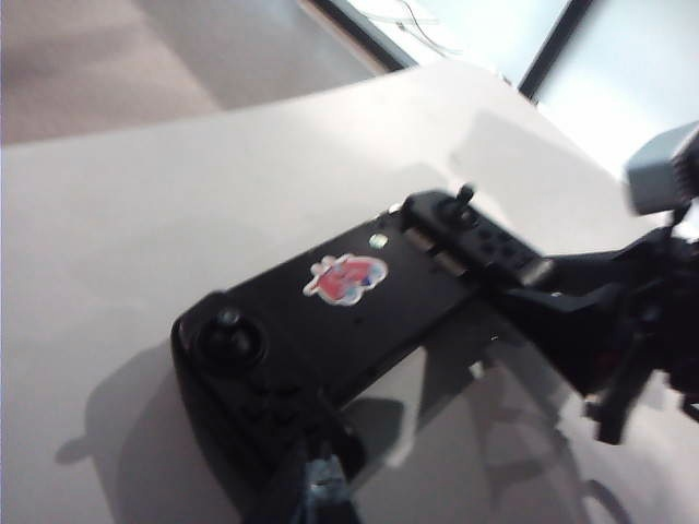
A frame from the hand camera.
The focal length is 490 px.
- Euclidean distance to the red cartoon sticker from fingertips (m): 0.186
